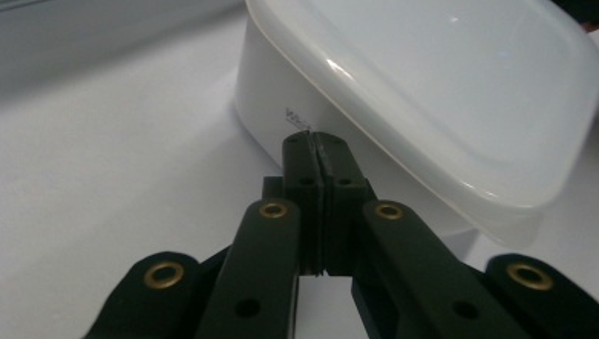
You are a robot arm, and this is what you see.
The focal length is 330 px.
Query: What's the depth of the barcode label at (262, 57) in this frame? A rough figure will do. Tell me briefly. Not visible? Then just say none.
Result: none
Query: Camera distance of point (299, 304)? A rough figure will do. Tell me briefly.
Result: 12 cm or so.
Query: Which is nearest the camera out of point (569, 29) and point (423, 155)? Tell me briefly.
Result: Point (423, 155) is closer.
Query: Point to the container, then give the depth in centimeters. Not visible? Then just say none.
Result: (425, 83), 9 cm
